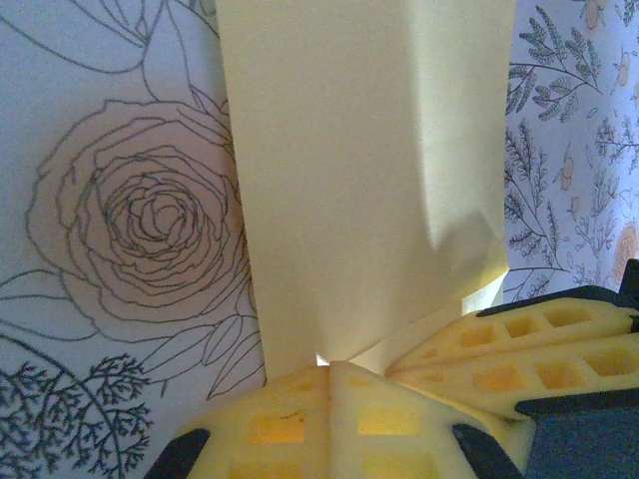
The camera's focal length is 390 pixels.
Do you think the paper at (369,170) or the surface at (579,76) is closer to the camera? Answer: the paper at (369,170)
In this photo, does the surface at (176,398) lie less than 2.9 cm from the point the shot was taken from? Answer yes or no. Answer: no
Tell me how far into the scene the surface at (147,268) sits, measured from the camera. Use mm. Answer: 66 mm
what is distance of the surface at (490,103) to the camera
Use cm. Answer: 11.9 cm
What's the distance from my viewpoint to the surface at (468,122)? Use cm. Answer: 11.3 cm
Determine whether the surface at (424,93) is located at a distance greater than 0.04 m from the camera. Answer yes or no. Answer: yes
